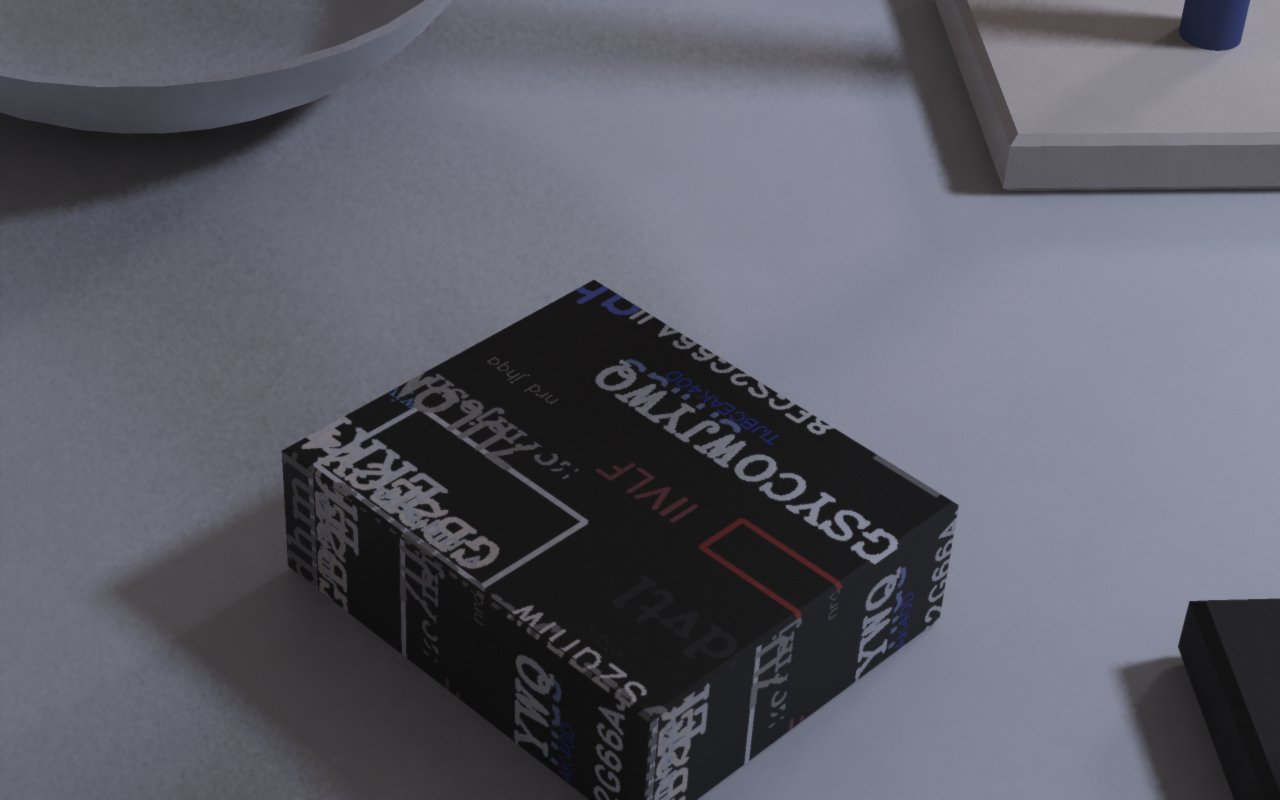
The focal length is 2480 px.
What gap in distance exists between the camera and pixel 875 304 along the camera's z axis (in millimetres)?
519

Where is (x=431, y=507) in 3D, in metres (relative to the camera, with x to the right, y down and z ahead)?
(-0.035, 0.018, 0.418)

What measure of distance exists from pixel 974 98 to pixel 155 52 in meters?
0.19

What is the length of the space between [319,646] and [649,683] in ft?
0.24

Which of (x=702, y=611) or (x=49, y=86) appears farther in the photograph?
(x=49, y=86)

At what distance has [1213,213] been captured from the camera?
1.811 ft

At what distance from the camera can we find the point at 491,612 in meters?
0.40

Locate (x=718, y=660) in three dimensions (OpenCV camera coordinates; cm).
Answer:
(1.2, 4.1, 39.2)

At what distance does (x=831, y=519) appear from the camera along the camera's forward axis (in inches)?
16.55

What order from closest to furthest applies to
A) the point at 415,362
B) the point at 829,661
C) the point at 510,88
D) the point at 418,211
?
the point at 829,661, the point at 415,362, the point at 418,211, the point at 510,88

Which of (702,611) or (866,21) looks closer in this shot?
(702,611)

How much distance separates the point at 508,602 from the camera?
1.314 feet

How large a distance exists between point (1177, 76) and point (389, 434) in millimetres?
230

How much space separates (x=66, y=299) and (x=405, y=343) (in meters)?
0.07

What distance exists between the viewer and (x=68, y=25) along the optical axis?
584mm

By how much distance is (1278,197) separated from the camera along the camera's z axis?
558mm

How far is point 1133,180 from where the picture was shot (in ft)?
1.82
